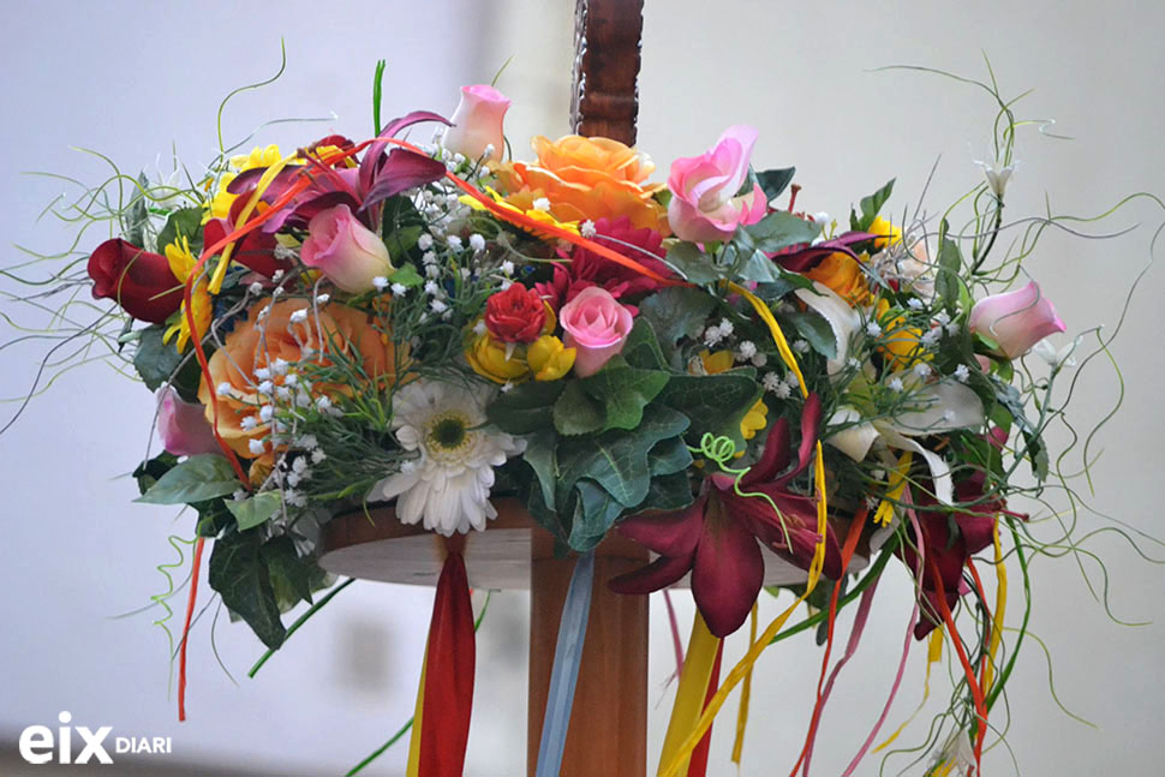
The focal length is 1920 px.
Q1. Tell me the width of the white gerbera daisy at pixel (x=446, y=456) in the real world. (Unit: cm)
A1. 9 centimeters.

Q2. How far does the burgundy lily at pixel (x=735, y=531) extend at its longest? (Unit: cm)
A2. 16 centimeters.

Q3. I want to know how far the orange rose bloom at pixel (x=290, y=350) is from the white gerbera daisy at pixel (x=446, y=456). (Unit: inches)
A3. 5 inches.

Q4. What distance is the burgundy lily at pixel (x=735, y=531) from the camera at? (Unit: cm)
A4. 119 centimeters.

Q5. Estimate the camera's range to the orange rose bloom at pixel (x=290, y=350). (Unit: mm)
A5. 1209 millimeters.

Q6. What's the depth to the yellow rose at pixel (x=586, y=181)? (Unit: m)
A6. 1.25 meters.

